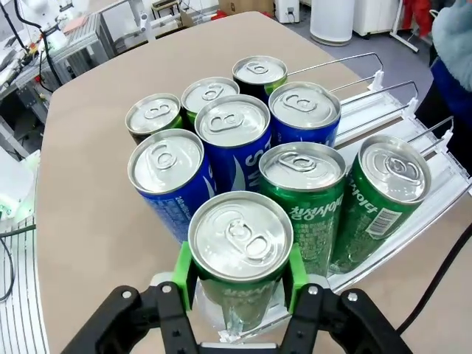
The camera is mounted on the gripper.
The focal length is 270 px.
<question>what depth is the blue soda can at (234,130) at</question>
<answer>Relative to the camera, the blue soda can at (234,130) sits at a depth of 17.2 cm.</answer>
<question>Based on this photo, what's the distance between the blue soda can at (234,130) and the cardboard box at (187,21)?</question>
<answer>A string stretched from the blue soda can at (234,130) to the cardboard box at (187,21) would measure 185.5 cm.</answer>
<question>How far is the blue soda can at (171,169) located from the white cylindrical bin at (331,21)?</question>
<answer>Measured in 3D, the distance from the blue soda can at (171,169) to the white cylindrical bin at (331,21) is 227.9 cm.</answer>
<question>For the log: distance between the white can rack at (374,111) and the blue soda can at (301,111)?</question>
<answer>In the real scene, the white can rack at (374,111) and the blue soda can at (301,111) are separated by 24.9 cm, point to point.</answer>
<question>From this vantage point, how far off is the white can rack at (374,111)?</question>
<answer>The white can rack at (374,111) has a depth from the camera of 35.4 cm.</answer>
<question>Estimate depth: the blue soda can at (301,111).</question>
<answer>In camera coordinates, the blue soda can at (301,111) has a depth of 17.7 cm.</answer>
